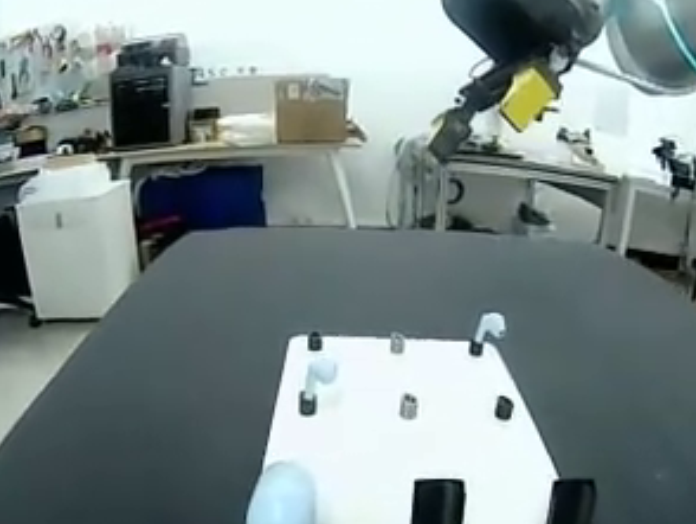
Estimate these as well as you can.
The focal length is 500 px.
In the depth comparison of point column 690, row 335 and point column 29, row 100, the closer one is point column 690, row 335.
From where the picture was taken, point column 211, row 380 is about 1.1 ft away.
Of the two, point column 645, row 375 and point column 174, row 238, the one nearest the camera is point column 645, row 375.
